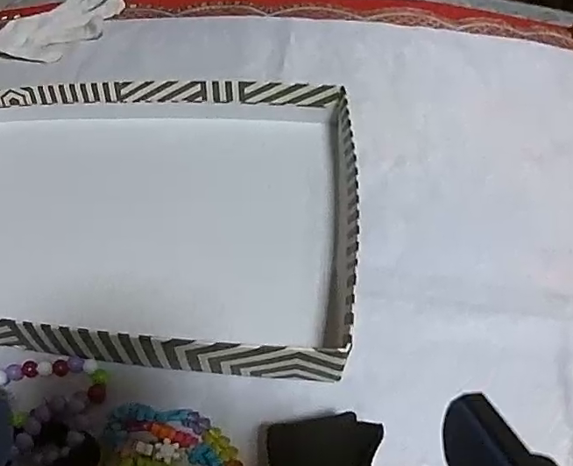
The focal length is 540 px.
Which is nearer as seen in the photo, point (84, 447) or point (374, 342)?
point (84, 447)

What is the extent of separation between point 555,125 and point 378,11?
0.249 metres

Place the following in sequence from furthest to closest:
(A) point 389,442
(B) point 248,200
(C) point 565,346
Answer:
(B) point 248,200
(C) point 565,346
(A) point 389,442

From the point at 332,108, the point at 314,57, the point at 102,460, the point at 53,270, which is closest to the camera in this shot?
the point at 102,460

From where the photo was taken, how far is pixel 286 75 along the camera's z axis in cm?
48.2

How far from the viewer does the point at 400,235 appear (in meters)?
0.352

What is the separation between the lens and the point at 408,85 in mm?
472

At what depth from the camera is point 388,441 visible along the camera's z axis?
0.258m

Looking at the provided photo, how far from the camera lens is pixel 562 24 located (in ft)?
1.948

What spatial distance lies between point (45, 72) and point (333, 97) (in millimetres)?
304

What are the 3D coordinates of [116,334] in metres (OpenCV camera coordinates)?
(-0.084, 0.051, 0.255)

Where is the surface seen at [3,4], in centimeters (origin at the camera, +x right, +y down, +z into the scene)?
(-57.4, -48.1, 93.0)

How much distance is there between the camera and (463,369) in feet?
0.938

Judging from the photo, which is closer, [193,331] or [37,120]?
[193,331]

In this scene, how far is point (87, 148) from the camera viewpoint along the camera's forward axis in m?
0.406

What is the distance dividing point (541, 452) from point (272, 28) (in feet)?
1.546

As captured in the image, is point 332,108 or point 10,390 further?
point 332,108

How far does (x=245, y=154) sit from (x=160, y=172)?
0.214ft

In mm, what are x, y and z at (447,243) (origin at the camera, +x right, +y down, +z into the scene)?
(107, 7, 347)

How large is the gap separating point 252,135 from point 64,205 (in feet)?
0.503

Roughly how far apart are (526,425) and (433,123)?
262mm

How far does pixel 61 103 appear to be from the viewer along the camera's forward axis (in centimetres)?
42.0

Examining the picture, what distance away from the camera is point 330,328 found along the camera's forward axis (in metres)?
0.298
